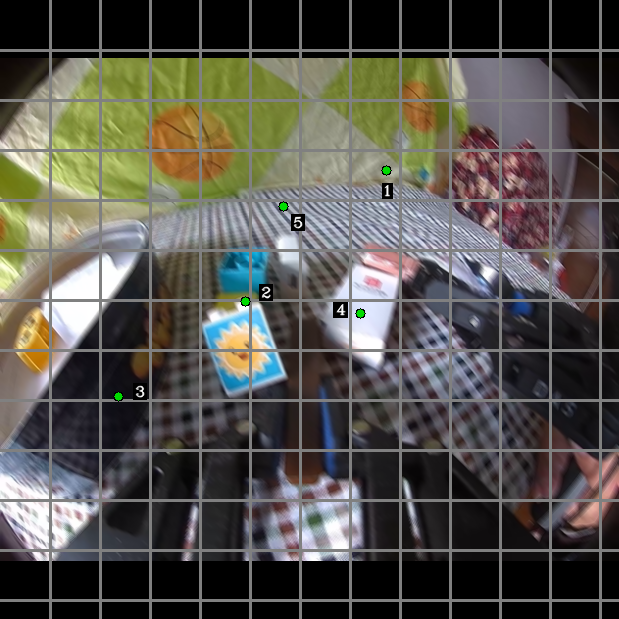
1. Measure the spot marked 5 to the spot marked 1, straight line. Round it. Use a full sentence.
The Euclidean distance from the spot marked 5 to the spot marked 1 measures 32 centimetres.
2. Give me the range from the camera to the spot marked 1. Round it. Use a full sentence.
The spot marked 1 has a depth from the camera of 48 centimetres.
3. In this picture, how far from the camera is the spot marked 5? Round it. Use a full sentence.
In camera coordinates, the spot marked 5 has a depth of 37 centimetres.
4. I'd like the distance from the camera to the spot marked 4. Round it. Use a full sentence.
Along the camera's viewing axis, the spot marked 4 is 15 centimetres out.
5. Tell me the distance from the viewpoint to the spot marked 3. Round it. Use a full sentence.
Relative to the camera, the spot marked 3 sits at a depth of 9 centimetres.
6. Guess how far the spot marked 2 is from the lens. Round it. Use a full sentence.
The spot marked 2 is at a depth of 11 centimetres.
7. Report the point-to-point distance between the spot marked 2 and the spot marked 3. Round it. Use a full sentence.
A straight line from the spot marked 2 to the spot marked 3 would be 9 centimetres long.
